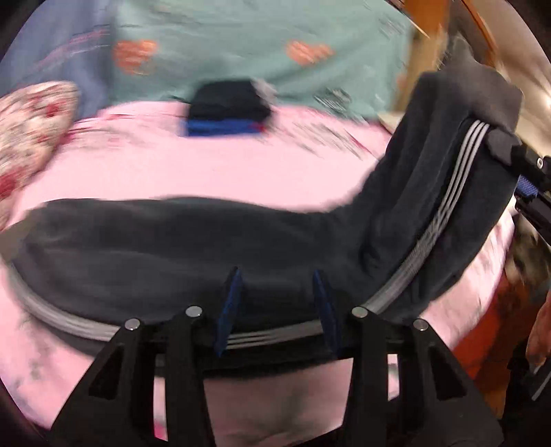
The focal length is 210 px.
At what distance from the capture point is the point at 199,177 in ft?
1.06

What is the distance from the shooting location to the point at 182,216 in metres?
0.20

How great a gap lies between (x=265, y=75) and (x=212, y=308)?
730mm

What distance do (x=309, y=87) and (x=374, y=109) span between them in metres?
0.35

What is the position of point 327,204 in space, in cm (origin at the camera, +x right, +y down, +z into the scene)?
(8.1, -2.1, 32.2)

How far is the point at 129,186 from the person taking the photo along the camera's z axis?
277 millimetres

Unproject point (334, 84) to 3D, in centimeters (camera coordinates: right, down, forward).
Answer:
(23.6, -53.1, 69.1)

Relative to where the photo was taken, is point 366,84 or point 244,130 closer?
point 244,130

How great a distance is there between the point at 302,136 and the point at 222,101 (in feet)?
0.75

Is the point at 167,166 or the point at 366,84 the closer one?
the point at 167,166

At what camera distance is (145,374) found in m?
0.05

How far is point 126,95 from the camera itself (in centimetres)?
48.9

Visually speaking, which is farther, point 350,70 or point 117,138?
point 350,70

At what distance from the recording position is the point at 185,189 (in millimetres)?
296

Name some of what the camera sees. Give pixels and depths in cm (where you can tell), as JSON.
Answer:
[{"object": "floral pillow", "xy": [31, 127]}, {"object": "pink bed", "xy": [224, 172], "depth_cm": 34.4}]

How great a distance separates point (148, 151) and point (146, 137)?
0.08 meters

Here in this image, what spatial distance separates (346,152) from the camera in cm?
52.3

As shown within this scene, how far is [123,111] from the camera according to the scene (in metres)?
0.46
